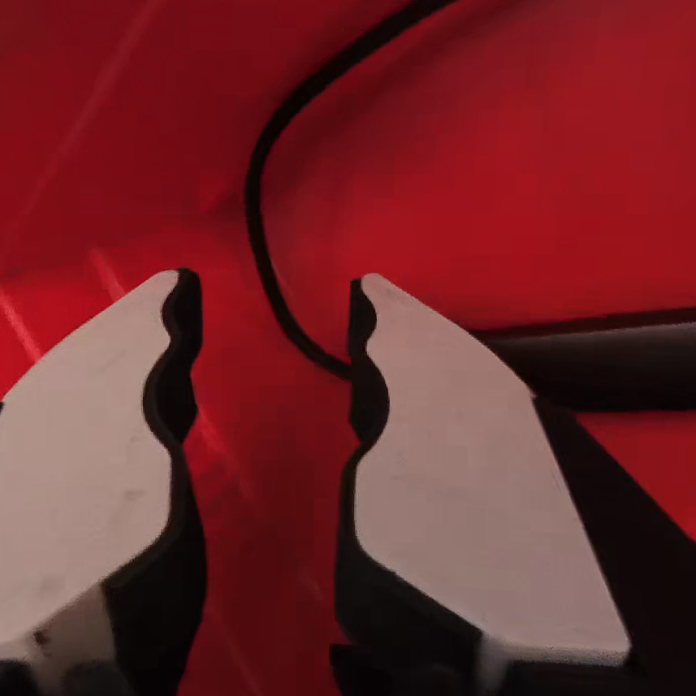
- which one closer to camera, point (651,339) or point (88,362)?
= point (88,362)
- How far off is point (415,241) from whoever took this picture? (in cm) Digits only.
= 16.8
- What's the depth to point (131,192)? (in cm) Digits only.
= 13.9
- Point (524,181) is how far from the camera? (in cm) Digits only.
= 14.8
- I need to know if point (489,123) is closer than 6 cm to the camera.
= no
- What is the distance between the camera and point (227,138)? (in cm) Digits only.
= 14.4
